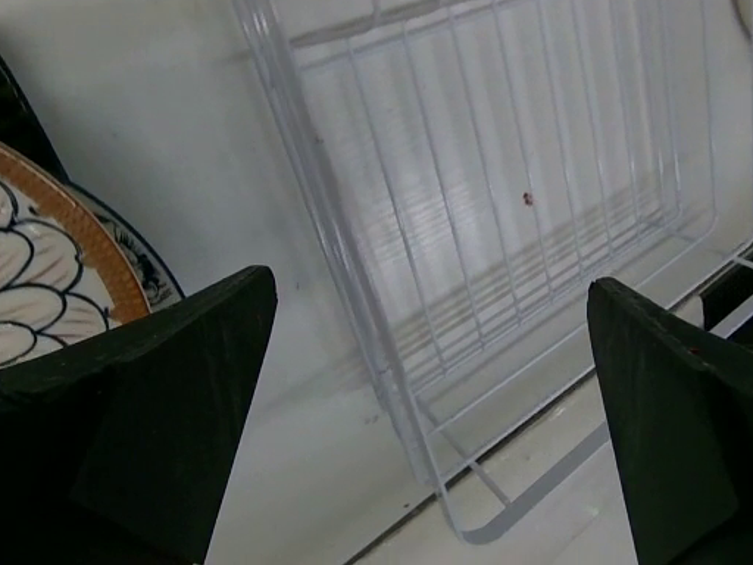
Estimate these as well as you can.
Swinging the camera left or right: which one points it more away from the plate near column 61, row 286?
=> right
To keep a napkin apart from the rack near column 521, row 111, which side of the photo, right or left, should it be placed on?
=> left
